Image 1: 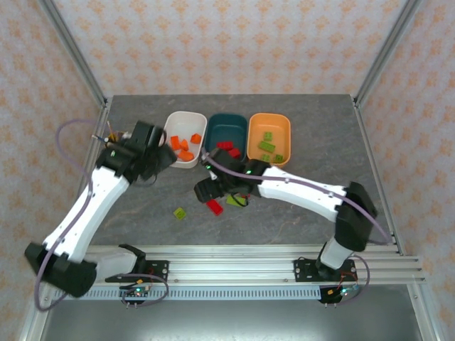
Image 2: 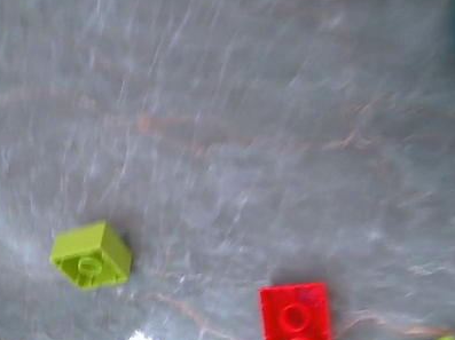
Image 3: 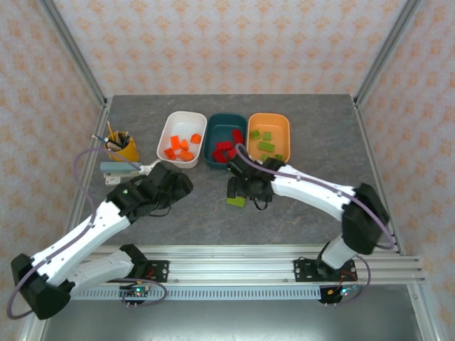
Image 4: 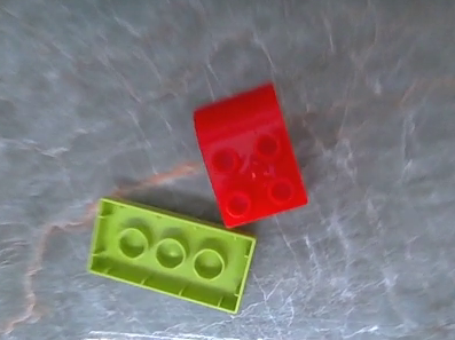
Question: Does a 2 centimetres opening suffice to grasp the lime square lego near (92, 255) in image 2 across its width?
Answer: no

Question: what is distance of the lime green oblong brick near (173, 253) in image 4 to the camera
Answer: 18.0 centimetres.

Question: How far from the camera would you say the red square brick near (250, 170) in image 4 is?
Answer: 16.0 centimetres or so.

